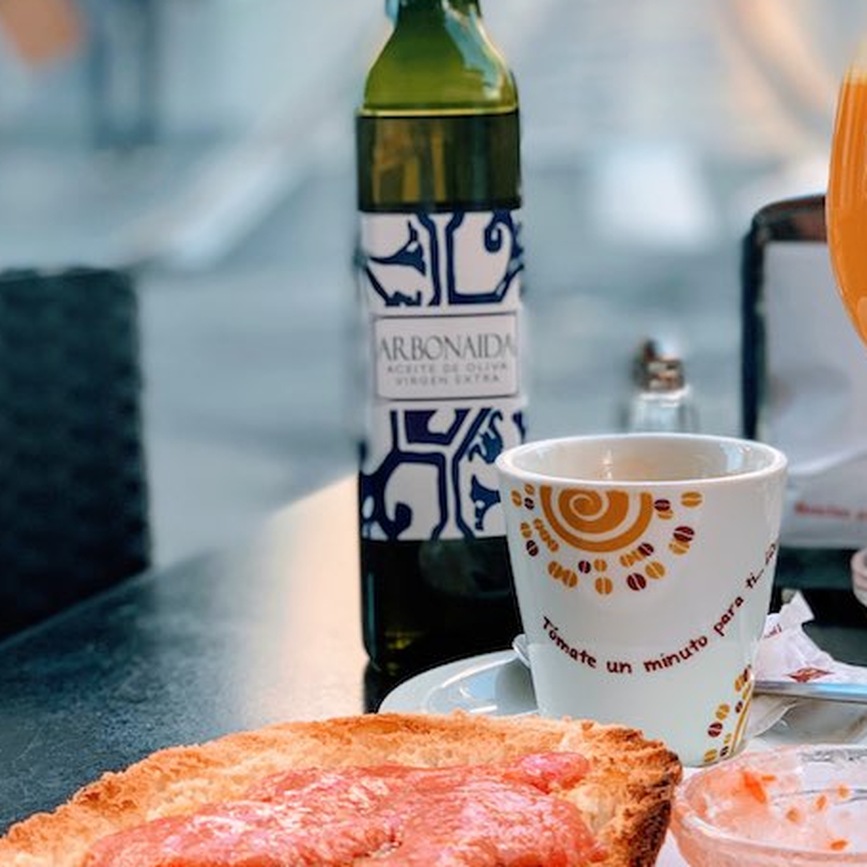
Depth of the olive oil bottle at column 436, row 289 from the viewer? 37.6 in
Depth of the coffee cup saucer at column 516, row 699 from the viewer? 36.4 in
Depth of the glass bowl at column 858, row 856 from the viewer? 28.3 in
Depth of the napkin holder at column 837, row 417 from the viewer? 43.8 in
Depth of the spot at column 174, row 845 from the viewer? 28.2 in
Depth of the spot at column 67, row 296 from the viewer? 54.5 in
